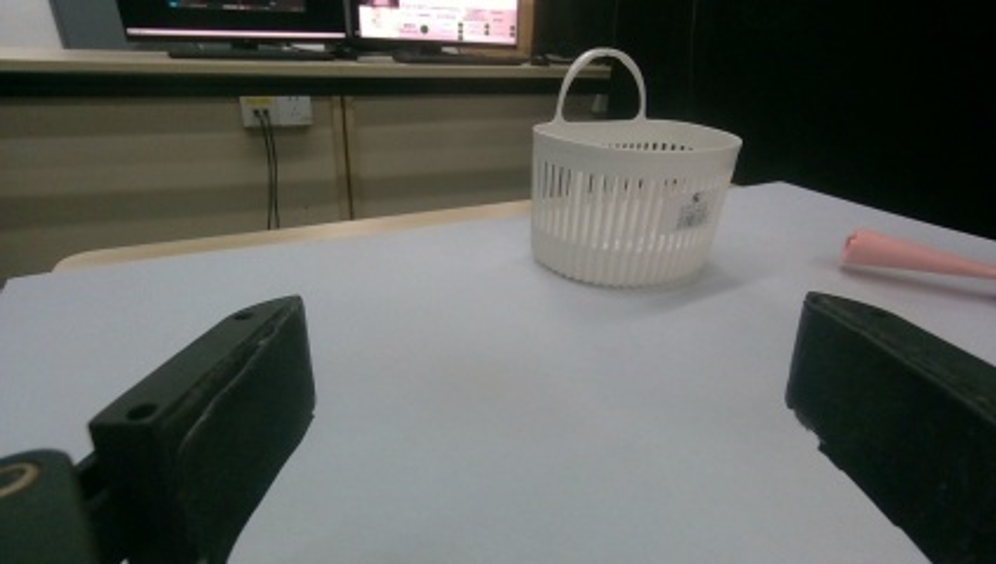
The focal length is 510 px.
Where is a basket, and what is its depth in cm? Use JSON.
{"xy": [630, 177], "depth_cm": 32.6}
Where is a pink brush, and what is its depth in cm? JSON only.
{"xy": [872, 250], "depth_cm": 39.4}
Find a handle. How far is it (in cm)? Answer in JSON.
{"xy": [602, 52], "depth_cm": 39.3}
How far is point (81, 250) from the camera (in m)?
1.25
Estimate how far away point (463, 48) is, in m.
1.80
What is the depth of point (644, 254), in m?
0.35
